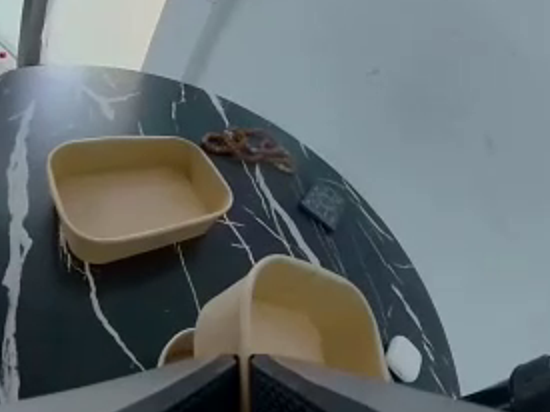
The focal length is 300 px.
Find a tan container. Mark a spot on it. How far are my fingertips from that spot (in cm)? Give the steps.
Where the fingertips would meet: at (224, 352), depth: about 10.7 cm
Tan container: at (127, 197), depth: about 29.4 cm
Forward = object depth - fingertip depth = 29.4 - 10.7 = 18.7 cm
Right of the fingertips: about -11.0 cm
Down from the fingertips: about -6.7 cm
Distance = sqrt(forward^2 + right^2 + down^2) = sqrt(18.7^2 + (-11.0)^2 + (-6.7)^2) = 22.7 cm
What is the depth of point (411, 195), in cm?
52.6
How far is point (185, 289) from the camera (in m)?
0.27
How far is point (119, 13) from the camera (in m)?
0.92
